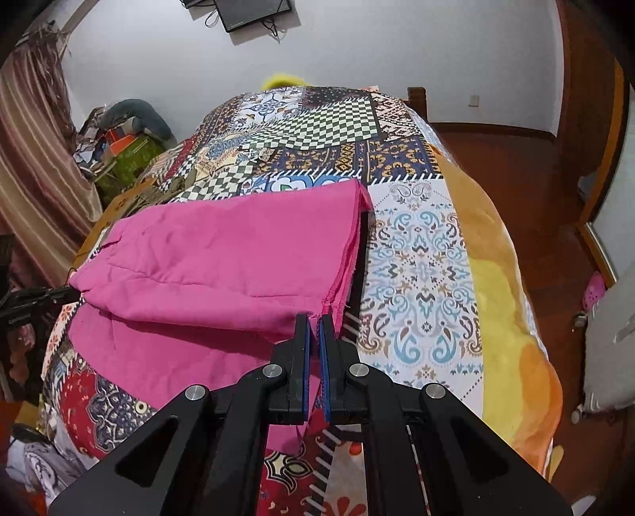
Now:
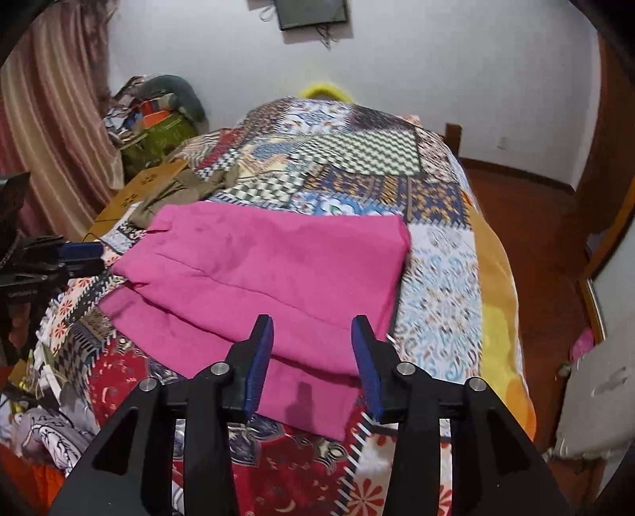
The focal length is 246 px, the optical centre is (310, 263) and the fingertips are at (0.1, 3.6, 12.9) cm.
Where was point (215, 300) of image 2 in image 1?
[153, 300]
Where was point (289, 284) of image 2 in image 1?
[233, 268]
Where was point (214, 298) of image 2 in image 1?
[153, 298]
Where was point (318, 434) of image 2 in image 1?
[267, 447]
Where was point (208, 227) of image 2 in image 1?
[153, 228]
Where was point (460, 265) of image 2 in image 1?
[435, 218]
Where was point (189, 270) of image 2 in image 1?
[132, 274]
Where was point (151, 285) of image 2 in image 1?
[93, 295]
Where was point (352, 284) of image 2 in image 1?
[302, 260]
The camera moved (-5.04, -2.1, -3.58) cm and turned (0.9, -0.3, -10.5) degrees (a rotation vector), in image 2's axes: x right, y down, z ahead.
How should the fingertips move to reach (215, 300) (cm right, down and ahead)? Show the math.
Match in image 1: (153, 300)
Lens distortion: too large to triangulate
Estimated depth ≈ 21.4 cm
Right of the camera ≈ -8.8 cm
Down from the camera ≈ 3.4 cm
Offset = (right, down, depth) - fingertips = (-8.8, 3.4, 21.4) - (0.1, 3.6, 12.9) = (-8.9, -0.2, 8.5) cm
Is that point where the fingertips would close? no
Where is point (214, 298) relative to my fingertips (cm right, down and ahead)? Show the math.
Match in image 1: (153, 298)
Lens distortion: too large to triangulate
Estimated depth ≈ 21.5 cm
Right of the camera ≈ -8.9 cm
Down from the camera ≈ 3.3 cm
Offset = (right, down, depth) - fingertips = (-8.9, 3.3, 21.5) - (0.1, 3.6, 12.9) = (-9.0, -0.3, 8.6) cm
Is that point where the fingertips would close? no
